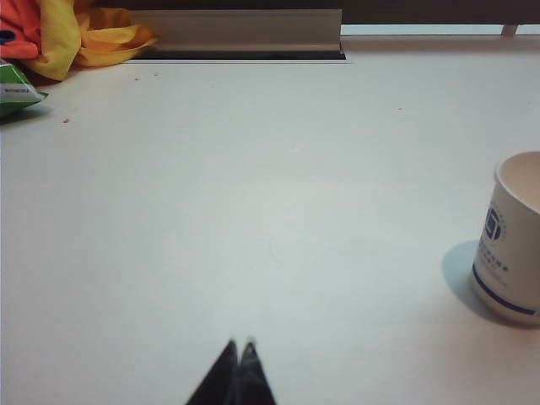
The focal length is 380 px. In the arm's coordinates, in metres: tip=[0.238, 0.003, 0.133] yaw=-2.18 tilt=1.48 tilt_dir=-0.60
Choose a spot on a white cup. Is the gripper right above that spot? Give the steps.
White cup: at (512, 240)
Where the gripper would land: below the image
Gap right in the image ≈ 0.131 m
Gap up in the image ≈ 0.104 m
Image right, in the arm's axes = (cos(yaw), sin(yaw)) = (cos(-2.18), sin(-2.18)) = (-0.572, -0.820)
Image up, in the arm's axes = (-sin(yaw), cos(yaw)) = (0.820, -0.572)
Move = gap right * image right + gap up * image up = 0.131 * (-0.572, -0.820) + 0.104 * (0.820, -0.572) = (0.010, -0.167) m
Goal = tip + move = (0.238, 0.003) + (0.010, -0.167) = (0.248, -0.164) m
Distance to move = sqrt(0.010^2 + (-0.167)^2) = 0.167 m
Lined up (within 0.02 m)? 0.167 >= 0.02, so no
